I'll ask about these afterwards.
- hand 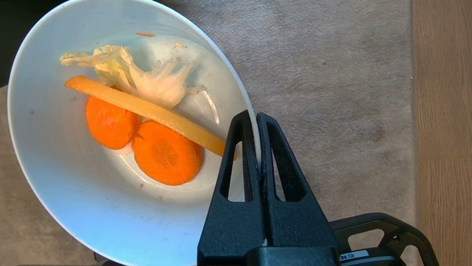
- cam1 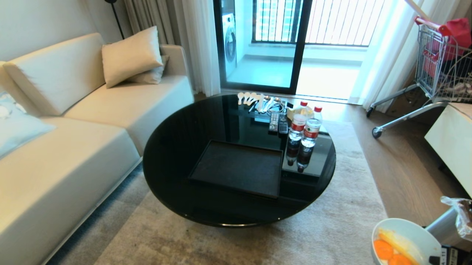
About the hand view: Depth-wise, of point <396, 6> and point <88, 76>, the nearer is point <88, 76>.
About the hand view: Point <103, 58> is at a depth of 14 centimeters.
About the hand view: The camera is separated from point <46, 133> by 14 centimeters.
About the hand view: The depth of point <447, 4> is 66 centimeters.
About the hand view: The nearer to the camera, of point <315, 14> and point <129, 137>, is point <129, 137>.
